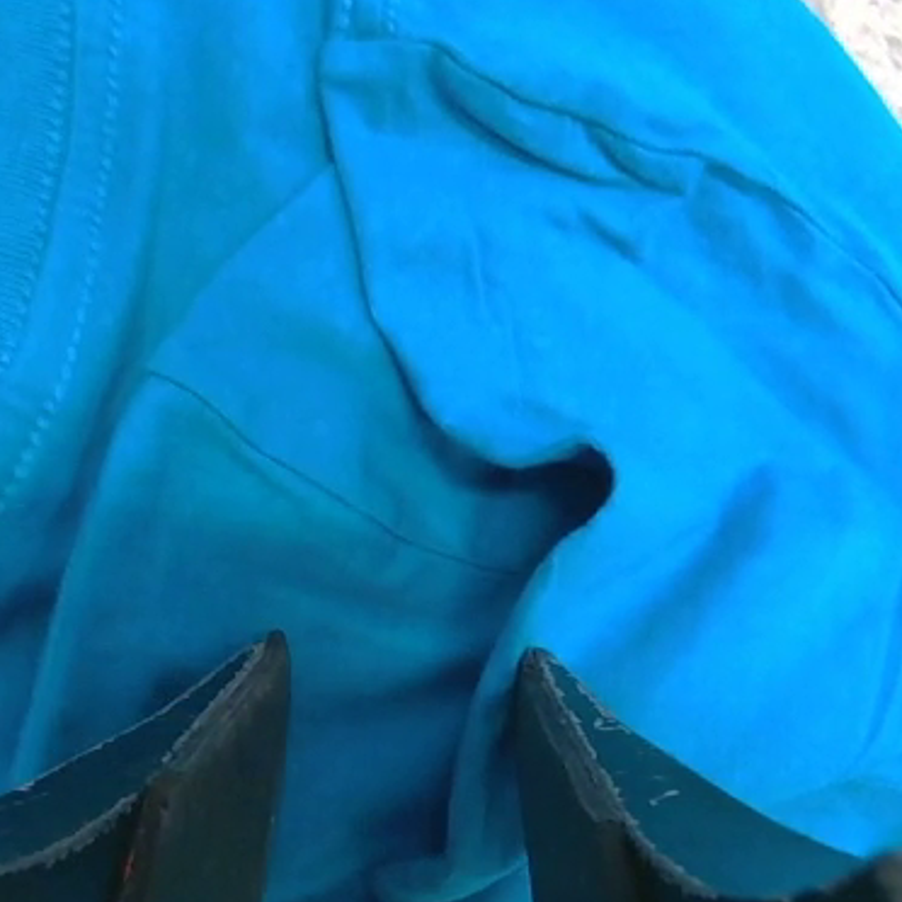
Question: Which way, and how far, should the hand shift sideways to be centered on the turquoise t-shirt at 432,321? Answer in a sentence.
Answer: Centering the tool tip on the turquoise t-shirt at 432,321 calls for a sideways translation of 4 mm right.

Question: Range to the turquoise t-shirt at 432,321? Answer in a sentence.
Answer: The distance from the camera to the turquoise t-shirt at 432,321 is 161 mm.

